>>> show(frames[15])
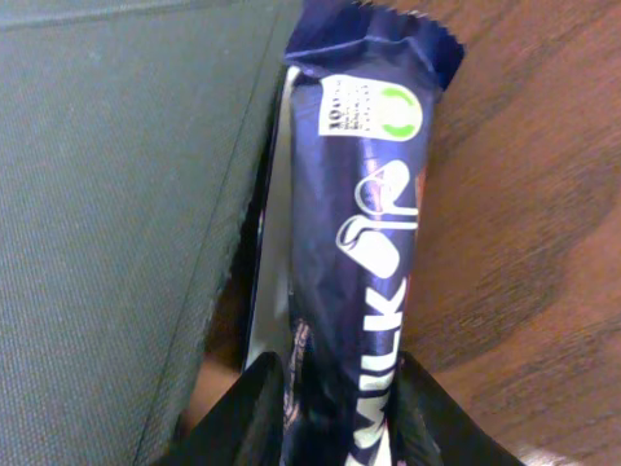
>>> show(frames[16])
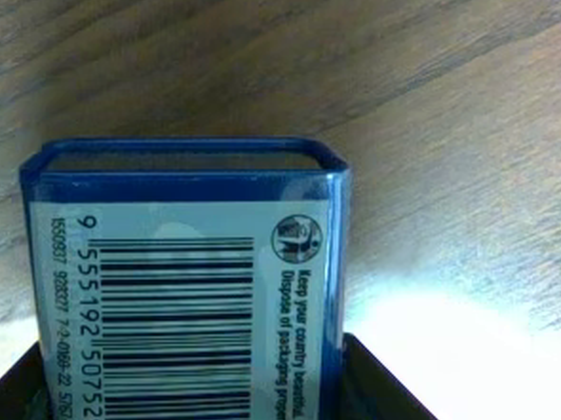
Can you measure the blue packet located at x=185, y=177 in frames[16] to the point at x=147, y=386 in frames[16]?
2.6 cm

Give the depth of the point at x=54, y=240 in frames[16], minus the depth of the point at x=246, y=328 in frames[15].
-4.4 cm

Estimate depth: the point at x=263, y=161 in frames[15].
10.9 cm

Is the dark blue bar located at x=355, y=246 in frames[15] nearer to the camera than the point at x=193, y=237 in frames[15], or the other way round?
the dark blue bar located at x=355, y=246 in frames[15]

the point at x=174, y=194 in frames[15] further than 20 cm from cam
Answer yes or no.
no

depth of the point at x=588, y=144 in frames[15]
8.2 cm

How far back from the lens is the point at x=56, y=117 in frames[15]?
13.4 cm

